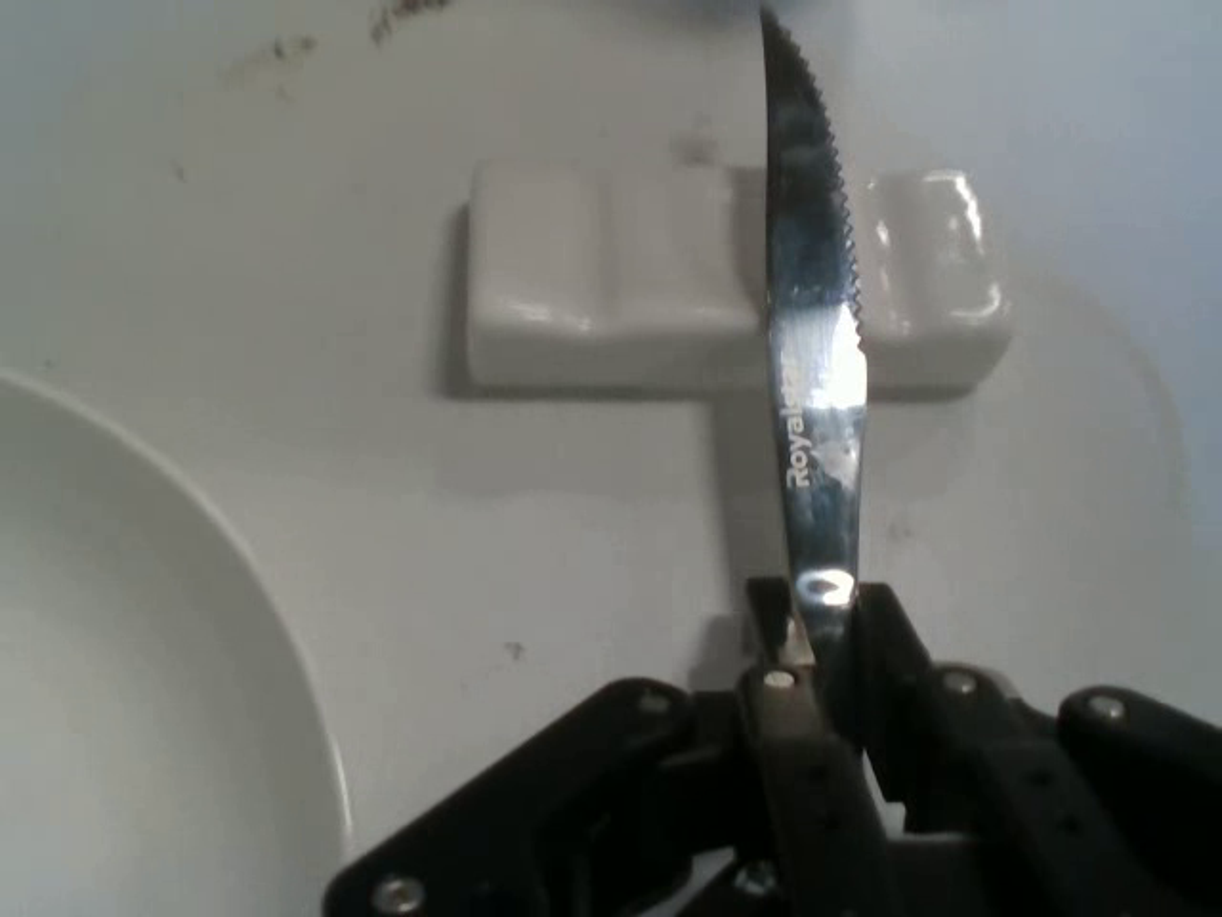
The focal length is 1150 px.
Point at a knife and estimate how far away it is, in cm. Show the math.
Position in the image: (816, 362)
Endpoints: (770, 342), (858, 339)
Size in the image = sqrt((858 - 770)^2 + (342 - 339)^2) = 88 px
Real size: about 1.4 cm
Depth = focal length * real size / size in the image = 1150 * 1.4 / 88 = 18.3 cm
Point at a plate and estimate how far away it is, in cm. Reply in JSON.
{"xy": [172, 784], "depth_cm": 18.5}
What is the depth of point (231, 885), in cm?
17.8
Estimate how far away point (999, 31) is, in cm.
27.4
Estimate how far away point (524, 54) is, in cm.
25.6
